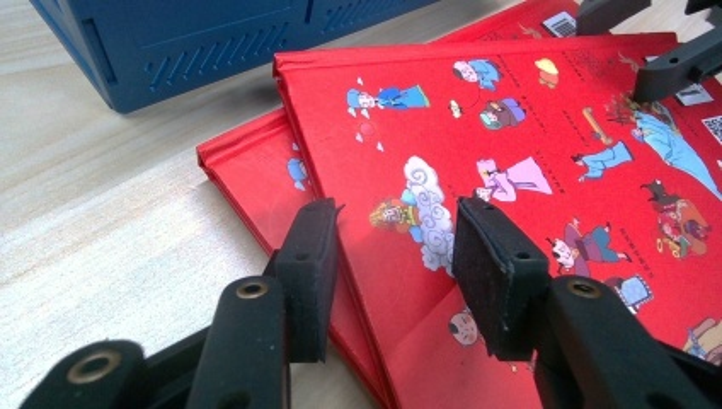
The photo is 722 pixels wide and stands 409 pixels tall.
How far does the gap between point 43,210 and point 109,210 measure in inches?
0.72

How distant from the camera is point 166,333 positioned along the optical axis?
111 mm

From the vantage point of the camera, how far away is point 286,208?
0.352ft

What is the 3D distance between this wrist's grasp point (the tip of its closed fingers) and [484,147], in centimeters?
5.0

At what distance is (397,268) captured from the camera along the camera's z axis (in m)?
0.096

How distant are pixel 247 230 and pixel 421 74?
0.295 feet

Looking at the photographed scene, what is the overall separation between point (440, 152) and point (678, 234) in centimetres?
10.1

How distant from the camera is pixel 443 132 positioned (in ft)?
0.431

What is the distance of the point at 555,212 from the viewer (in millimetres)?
126

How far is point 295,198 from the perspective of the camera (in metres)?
0.110

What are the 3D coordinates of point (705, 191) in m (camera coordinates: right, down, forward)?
(0.154, -0.005, 0.163)

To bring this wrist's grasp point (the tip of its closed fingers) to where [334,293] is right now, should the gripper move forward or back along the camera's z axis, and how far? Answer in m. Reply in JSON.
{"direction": "back", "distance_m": 0.020}

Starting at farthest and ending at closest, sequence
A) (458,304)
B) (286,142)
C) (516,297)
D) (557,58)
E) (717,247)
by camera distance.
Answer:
(557,58)
(717,247)
(286,142)
(458,304)
(516,297)

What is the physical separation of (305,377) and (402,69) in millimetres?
116

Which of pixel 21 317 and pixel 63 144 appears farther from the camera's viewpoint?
pixel 63 144

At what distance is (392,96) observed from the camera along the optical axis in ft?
0.435

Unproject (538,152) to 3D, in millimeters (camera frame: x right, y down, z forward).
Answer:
(71, -20, 145)

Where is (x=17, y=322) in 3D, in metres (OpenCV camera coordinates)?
(-0.095, 0.033, 0.102)

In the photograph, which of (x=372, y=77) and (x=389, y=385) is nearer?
(x=389, y=385)

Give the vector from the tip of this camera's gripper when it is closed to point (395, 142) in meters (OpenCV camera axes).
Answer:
(0.001, -0.027, 0.007)

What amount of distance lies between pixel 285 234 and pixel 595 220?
0.108 meters

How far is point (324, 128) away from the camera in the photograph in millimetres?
113

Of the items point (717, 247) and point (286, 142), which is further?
point (717, 247)

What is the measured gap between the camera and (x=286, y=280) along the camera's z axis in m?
0.069

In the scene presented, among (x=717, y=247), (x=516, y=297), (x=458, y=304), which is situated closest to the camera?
(x=516, y=297)

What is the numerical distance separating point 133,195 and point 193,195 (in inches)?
0.75

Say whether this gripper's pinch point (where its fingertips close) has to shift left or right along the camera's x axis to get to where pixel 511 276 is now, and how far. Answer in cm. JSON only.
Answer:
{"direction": "right", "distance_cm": 1.7}
